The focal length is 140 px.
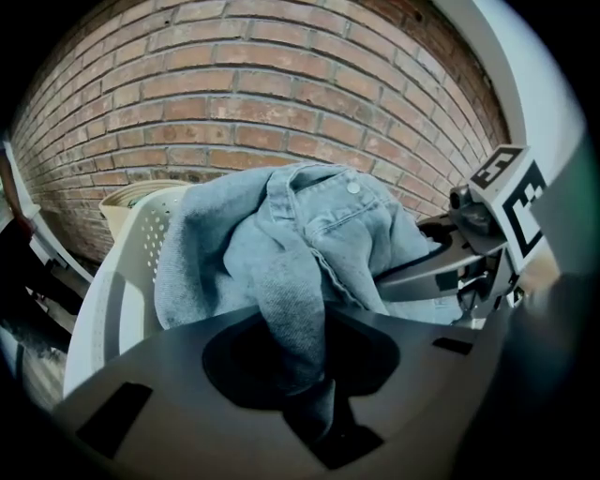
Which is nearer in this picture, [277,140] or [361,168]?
[277,140]

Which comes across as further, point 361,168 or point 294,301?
point 361,168

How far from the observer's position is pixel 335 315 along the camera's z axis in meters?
0.072

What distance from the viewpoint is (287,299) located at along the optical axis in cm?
7.0

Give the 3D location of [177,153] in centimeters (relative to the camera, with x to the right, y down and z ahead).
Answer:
(-29.9, -20.9, 25.6)

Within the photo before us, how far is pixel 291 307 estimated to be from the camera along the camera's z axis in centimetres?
6.9

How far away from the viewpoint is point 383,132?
276 millimetres

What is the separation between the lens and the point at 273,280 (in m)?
0.073

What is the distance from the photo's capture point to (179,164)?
27.7cm

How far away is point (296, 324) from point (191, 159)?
1.360 feet

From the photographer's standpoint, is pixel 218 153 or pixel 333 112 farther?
pixel 218 153

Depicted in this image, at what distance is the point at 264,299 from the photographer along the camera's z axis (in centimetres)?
7.0

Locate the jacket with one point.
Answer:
(301, 245)

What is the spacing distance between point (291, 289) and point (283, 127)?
1.089 ft

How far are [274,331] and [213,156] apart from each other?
38.0 cm

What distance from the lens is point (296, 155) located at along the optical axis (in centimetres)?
31.4

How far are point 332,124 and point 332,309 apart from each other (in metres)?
0.358

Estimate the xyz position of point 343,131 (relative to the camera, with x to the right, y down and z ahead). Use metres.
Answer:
(0.108, -0.248, 0.278)
